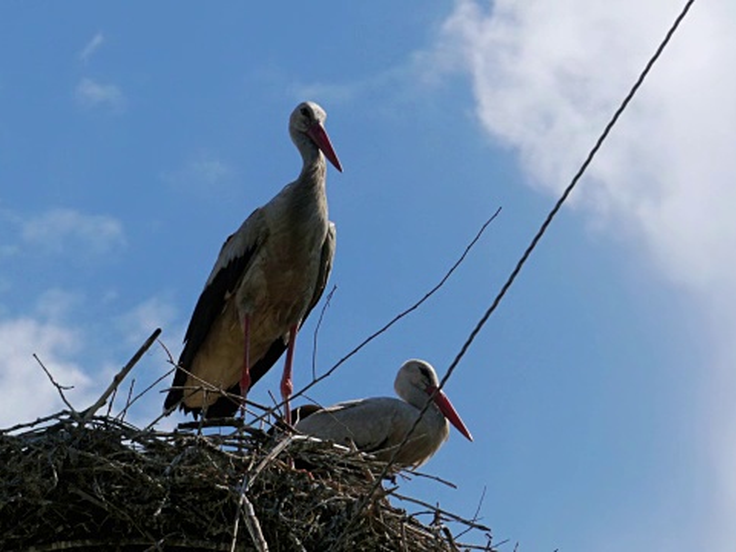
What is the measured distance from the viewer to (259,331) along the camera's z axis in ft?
59.2

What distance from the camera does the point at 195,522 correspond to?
11613 millimetres

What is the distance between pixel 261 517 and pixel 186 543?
33 centimetres

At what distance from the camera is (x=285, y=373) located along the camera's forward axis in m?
18.1

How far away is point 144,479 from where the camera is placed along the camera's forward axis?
38.0 ft

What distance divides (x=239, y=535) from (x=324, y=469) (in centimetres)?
115

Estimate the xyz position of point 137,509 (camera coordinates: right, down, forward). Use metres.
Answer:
(-0.76, 0.77, 11.51)

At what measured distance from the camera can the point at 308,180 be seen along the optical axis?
17.8m

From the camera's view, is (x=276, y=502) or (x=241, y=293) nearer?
(x=276, y=502)

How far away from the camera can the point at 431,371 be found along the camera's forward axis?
60.9ft

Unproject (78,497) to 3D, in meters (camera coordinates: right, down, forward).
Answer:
(-0.96, 0.74, 11.62)

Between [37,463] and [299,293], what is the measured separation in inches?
252

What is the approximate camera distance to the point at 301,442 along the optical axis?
41.7 feet

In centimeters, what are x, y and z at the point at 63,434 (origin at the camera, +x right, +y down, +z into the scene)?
(-103, 54, 1176)

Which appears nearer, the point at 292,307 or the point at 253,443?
the point at 253,443

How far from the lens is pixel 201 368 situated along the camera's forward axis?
60.2 feet

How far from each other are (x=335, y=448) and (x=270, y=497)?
1065mm

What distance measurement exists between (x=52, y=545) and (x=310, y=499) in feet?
3.16

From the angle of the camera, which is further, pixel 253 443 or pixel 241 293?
pixel 241 293

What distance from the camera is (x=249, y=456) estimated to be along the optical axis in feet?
39.8

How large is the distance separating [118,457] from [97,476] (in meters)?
0.20
